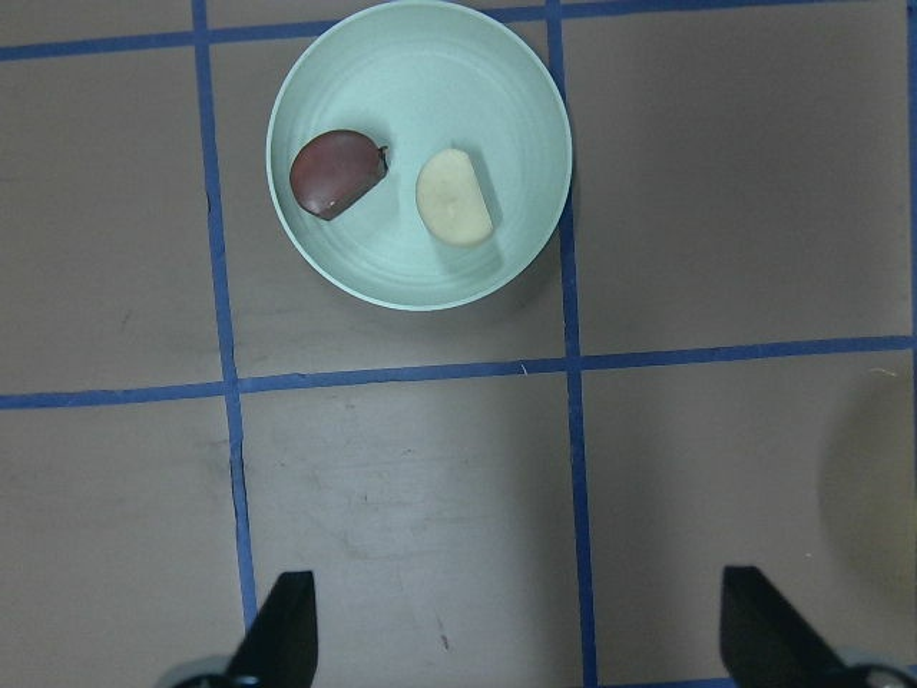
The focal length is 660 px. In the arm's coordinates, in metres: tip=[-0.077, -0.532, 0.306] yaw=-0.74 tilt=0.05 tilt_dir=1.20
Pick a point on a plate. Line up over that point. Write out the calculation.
Plate: at (427, 78)
Spot straight below the gripper: (489, 404)
Error right in the image ≈ -0.040 m
Error up in the image ≈ 0.225 m
Image right, in the arm's axes = (cos(yaw), sin(yaw)) = (cos(-0.74), sin(-0.74)) = (0.738, -0.674)
Image up, in the arm's axes = (-sin(yaw), cos(yaw)) = (0.674, 0.738)
Move = error right · image right + error up · image up = -0.040 · (0.738, -0.674) + 0.225 · (0.674, 0.738) = (0.122, 0.193) m
Goal = tip + move = (-0.077, -0.532) + (0.122, 0.193) = (0.045, -0.339) m
Length of the move = √(0.122² + 0.193²) = 0.228 m
Lined up already (within 0.02 m)? 0.228 ≥ 0.02, so no
